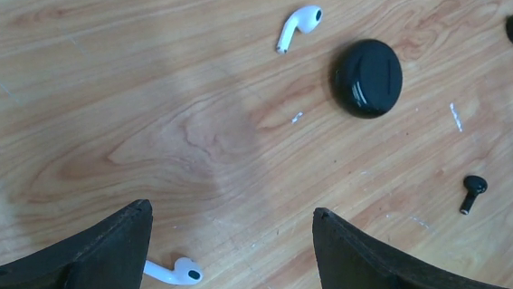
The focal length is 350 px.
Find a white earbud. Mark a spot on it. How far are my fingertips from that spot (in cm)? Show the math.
Where the fingertips would meet: at (229, 211), depth ≈ 14.9 cm
White earbud: at (307, 18), depth ≈ 20.0 cm
Ahead = object depth − fingertip depth = 20.0 − 14.9 = 5.1 cm
Right of the fingertips ≈ 4.4 cm
Down from the fingertips ≈ -10.3 cm
Total distance = √(ahead² + right² + down²) = √(5.1² + 4.4² + (-10.3)²) = 12.3 cm
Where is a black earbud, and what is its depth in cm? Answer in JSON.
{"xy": [475, 184], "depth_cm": 28.6}
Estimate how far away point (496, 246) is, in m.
0.318
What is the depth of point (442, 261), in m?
0.285
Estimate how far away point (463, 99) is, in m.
0.283
